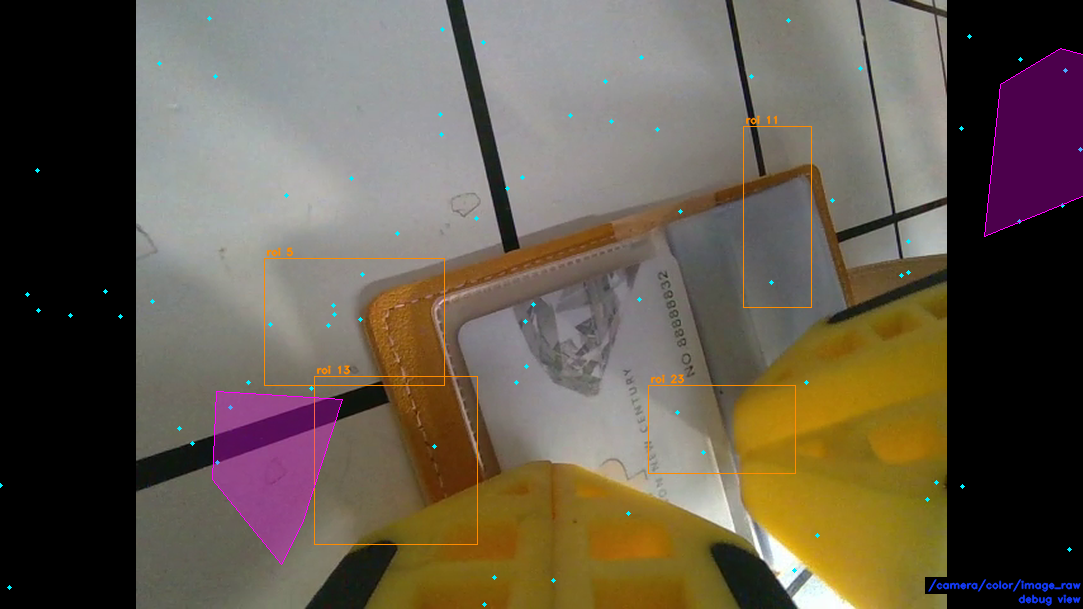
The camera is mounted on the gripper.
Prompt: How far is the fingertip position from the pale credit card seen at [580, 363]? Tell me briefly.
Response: The separation between the fingertips and the pale credit card seen at [580, 363] measures 0.025 m.

